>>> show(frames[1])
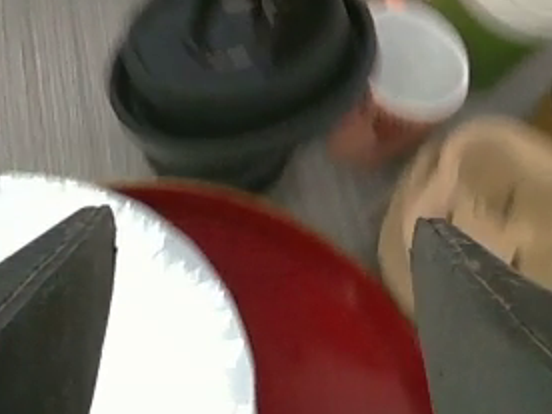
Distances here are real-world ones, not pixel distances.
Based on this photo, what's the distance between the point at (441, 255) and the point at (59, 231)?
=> 64 mm.
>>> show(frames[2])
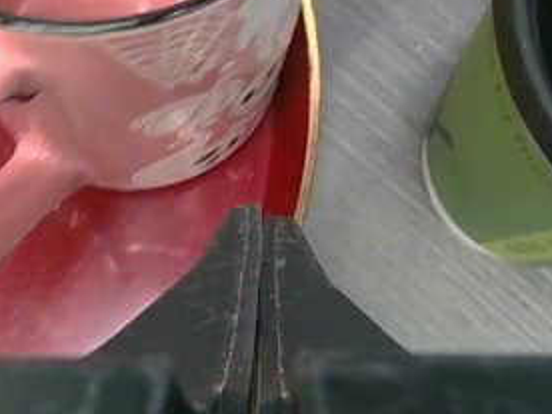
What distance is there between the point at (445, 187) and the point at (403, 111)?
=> 40 mm.
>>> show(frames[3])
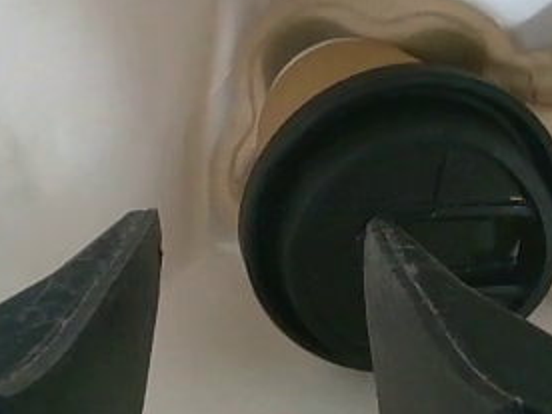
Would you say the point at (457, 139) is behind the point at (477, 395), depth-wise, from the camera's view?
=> Yes.
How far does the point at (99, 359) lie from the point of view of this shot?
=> 99 mm.
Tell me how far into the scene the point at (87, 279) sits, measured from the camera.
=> 108 mm.
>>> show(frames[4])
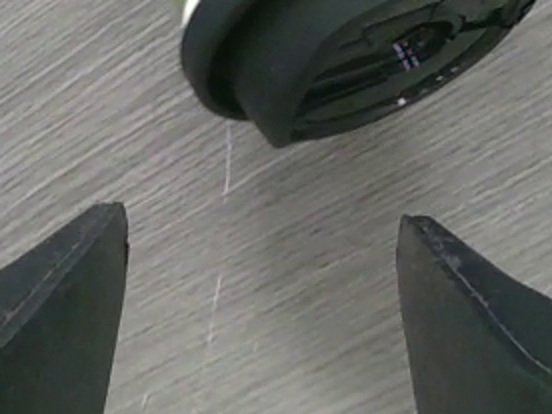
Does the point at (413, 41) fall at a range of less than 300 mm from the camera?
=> Yes.
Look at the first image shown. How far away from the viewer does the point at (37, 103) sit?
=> 440 mm.
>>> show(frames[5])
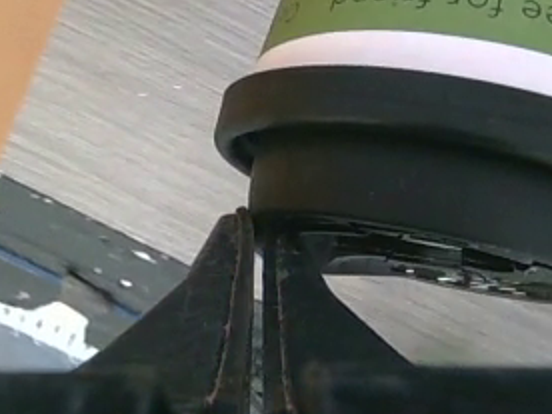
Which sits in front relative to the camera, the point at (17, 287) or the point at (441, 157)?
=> The point at (441, 157).
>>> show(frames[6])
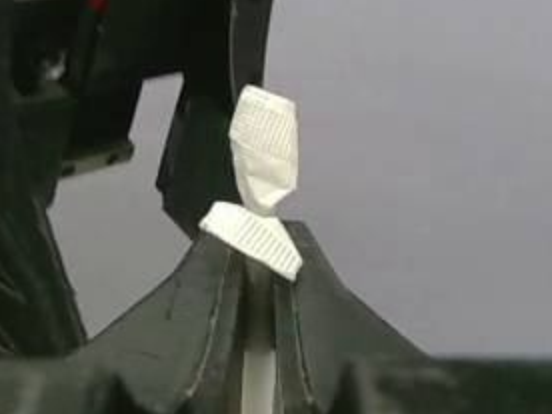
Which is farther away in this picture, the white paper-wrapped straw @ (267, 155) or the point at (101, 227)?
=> The point at (101, 227).
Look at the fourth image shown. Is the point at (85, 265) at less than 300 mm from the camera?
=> Yes.
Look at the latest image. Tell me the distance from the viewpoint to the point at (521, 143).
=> 746 mm.
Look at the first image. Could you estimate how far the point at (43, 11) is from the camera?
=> 465 mm.
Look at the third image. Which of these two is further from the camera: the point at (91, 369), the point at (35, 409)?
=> The point at (91, 369).
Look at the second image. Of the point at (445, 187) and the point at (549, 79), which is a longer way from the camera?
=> The point at (445, 187).
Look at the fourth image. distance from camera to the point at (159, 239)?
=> 244 mm.
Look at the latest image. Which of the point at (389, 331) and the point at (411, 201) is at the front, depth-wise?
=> The point at (389, 331).
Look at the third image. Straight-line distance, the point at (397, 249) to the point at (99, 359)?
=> 49 mm.
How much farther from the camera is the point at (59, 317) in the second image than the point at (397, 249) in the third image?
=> 100 mm.
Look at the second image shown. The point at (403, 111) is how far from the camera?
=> 249 mm.
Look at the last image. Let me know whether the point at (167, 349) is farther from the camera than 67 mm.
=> Yes.
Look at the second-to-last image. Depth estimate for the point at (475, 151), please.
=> 107 mm.
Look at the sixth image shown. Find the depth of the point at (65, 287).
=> 220 mm.
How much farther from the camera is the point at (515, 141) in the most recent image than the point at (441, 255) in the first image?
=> 615 mm.
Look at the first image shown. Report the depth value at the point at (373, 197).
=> 469 mm.
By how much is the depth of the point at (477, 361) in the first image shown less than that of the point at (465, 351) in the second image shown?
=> 129 mm.
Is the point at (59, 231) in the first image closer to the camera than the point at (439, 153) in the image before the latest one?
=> No.
